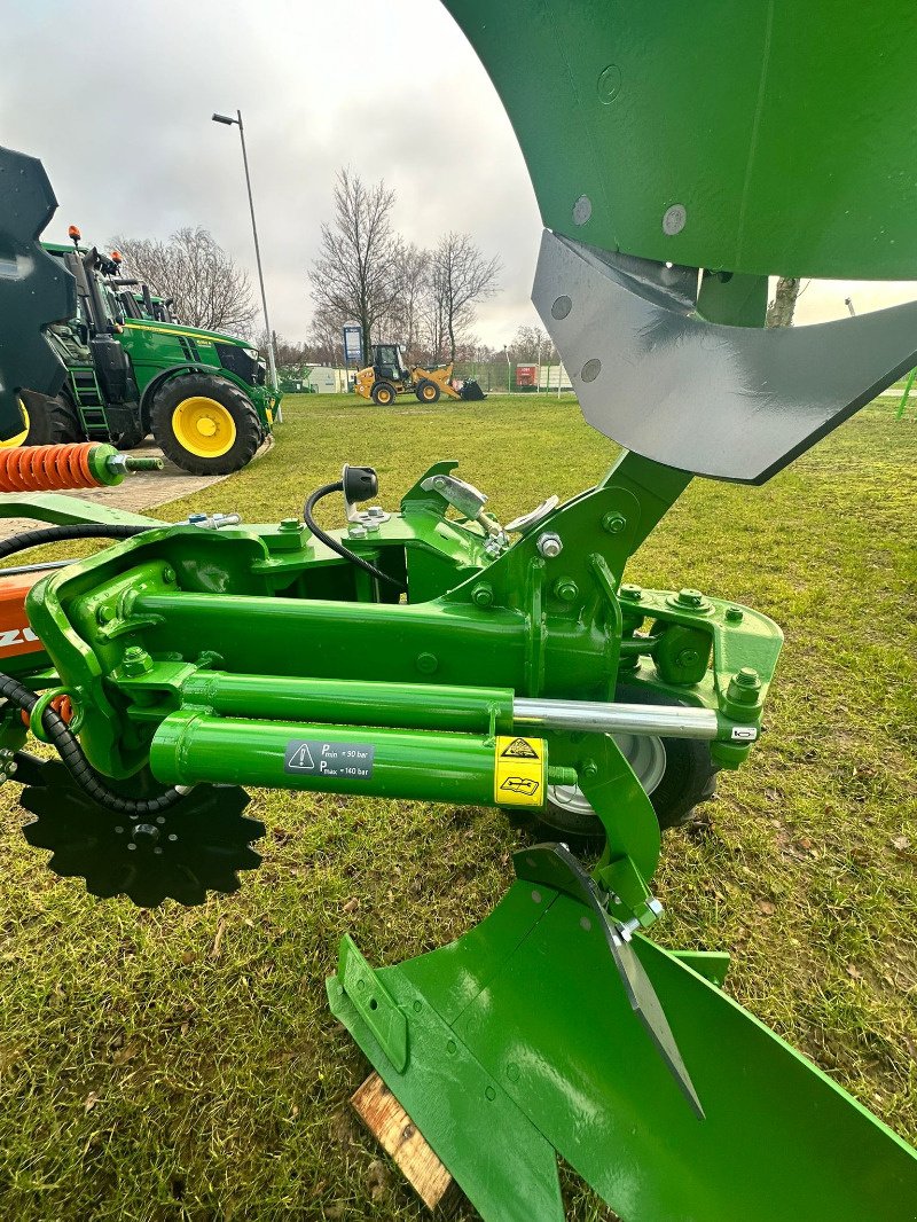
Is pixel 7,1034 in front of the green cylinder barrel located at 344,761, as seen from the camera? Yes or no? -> no
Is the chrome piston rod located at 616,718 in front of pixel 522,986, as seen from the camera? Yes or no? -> yes
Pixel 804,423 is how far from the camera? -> about 104.9 centimetres
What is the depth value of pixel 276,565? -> about 169.5 centimetres
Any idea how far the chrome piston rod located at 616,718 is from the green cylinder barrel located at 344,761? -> about 48.9 centimetres
